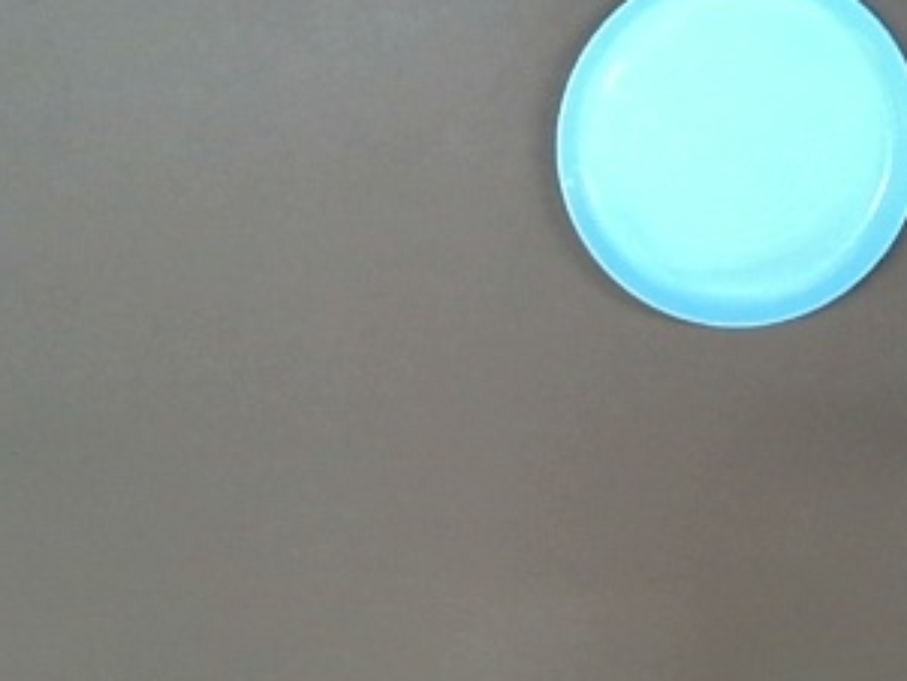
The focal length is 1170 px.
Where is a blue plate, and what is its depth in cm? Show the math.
Pixel: (742, 125)
Edges: (610, 272), (870, 12)
Apparent size = √((870 - 610)² + (272 - 12)²) = 368 px
True size ≈ 18.5 cm
Distance from the camera = focal length × true size / apparent size = 1170 × 18.5 / 368 = 58.8 cm
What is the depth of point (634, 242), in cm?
61.9
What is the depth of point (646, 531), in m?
0.656
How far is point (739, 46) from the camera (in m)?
0.597
